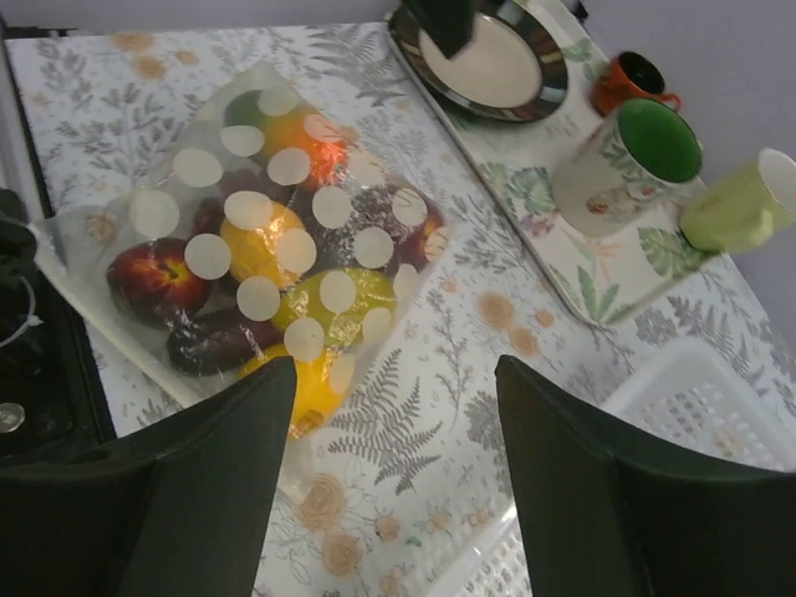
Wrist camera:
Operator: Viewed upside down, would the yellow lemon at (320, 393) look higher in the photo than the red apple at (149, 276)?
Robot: yes
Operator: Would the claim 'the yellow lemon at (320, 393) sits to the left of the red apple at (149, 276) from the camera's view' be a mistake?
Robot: yes
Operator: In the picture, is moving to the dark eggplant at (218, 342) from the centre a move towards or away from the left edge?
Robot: towards
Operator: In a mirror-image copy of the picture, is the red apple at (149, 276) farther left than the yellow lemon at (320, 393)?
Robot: no
